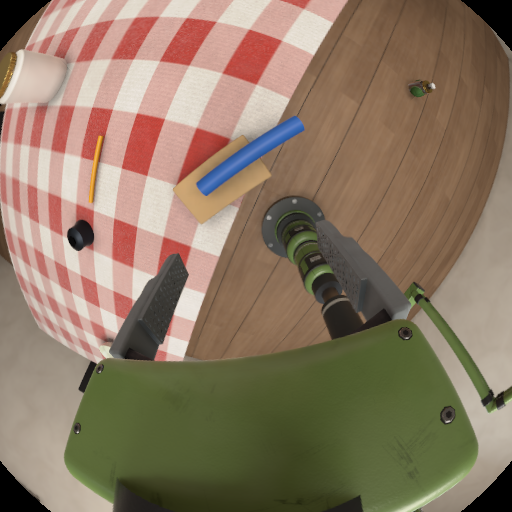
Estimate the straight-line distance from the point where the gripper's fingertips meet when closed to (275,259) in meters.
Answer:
1.237

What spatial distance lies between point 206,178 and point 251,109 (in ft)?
0.549

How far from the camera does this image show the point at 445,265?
1.527 metres

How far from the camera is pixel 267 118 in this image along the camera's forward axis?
32.2 cm

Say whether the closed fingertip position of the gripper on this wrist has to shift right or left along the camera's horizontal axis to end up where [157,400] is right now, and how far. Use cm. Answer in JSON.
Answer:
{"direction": "left", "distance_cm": 1.9}

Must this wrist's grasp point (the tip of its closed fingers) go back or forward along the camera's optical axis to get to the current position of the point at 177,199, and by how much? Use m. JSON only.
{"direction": "forward", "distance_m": 0.250}

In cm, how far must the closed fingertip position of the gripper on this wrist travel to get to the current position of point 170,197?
33.0

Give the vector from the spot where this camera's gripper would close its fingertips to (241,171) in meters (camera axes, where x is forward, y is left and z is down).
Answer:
(0.208, 0.022, -0.157)

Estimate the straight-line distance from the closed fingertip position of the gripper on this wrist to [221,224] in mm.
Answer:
302

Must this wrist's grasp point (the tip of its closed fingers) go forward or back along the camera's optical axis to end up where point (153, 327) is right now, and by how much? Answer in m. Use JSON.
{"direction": "back", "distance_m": 0.054}

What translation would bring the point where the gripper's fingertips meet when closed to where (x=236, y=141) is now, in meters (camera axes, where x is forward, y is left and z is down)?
(0.178, 0.030, -0.209)

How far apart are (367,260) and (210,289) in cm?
148.0

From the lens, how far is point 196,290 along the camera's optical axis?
20.56 inches

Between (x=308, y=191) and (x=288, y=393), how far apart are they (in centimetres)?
122.8

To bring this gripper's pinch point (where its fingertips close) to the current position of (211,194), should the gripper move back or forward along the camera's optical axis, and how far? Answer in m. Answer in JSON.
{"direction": "forward", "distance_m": 0.227}

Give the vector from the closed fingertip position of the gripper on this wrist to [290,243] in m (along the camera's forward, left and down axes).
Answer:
(0.808, -0.175, -0.057)

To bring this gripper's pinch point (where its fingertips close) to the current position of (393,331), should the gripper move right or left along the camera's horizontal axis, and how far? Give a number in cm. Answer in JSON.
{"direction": "right", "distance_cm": 4.1}

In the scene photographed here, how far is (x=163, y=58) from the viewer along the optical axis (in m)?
0.229

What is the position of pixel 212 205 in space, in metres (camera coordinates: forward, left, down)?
(0.385, 0.088, -0.102)

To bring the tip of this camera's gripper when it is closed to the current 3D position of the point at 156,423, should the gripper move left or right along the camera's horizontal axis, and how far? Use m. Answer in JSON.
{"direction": "left", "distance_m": 0.017}
